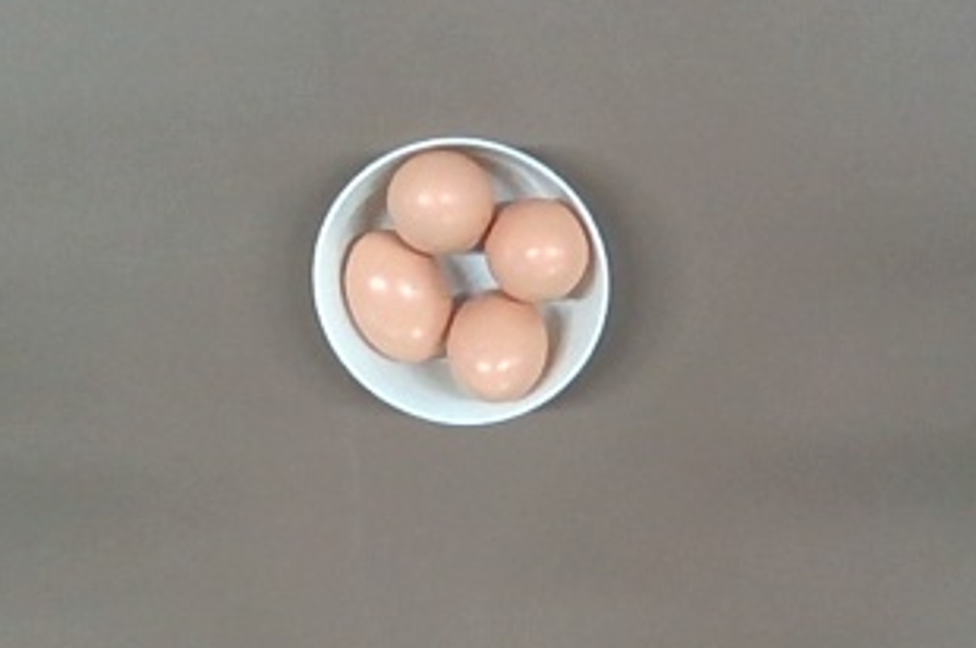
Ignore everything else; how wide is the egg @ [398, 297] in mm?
42 mm

